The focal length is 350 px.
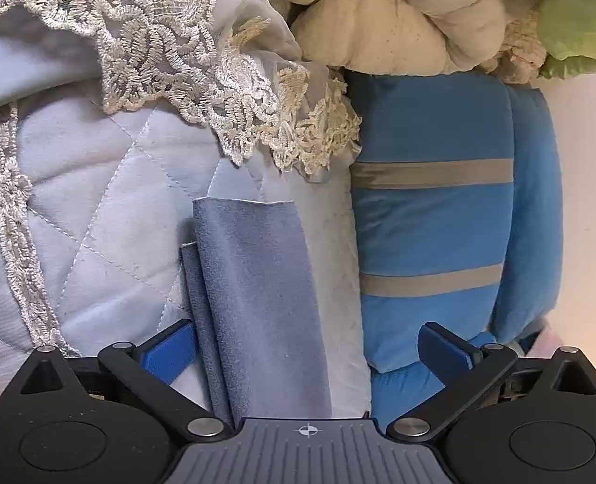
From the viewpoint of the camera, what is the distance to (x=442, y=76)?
0.487 metres

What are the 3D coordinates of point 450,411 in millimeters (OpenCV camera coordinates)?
(33, 37, 64)

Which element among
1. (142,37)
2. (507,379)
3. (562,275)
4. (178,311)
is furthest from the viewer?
(562,275)

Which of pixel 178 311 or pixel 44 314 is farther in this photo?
pixel 178 311

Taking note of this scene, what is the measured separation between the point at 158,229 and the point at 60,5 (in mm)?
90

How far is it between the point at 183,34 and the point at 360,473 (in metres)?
0.153

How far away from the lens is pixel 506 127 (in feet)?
1.781

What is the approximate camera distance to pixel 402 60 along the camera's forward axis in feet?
1.250

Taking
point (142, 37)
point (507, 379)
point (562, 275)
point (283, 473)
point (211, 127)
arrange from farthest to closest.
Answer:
point (562, 275), point (211, 127), point (142, 37), point (507, 379), point (283, 473)

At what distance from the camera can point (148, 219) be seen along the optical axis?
12.0 cm

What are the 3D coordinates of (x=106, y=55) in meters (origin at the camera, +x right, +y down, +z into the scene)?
(-0.064, -0.062, 0.090)

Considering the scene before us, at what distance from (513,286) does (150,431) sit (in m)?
0.856

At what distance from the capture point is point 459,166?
53.9 centimetres

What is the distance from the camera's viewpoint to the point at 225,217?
0.493ft

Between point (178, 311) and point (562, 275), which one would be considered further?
point (562, 275)

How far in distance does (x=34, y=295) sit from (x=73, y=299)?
0.047ft

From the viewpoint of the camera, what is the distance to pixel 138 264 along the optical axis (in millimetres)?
116

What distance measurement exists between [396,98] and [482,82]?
7.61 inches

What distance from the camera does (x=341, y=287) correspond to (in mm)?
492

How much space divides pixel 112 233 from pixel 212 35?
0.324ft

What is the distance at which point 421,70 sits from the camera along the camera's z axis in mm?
432

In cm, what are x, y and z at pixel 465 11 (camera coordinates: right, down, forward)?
(16.7, -23.3, 26.4)
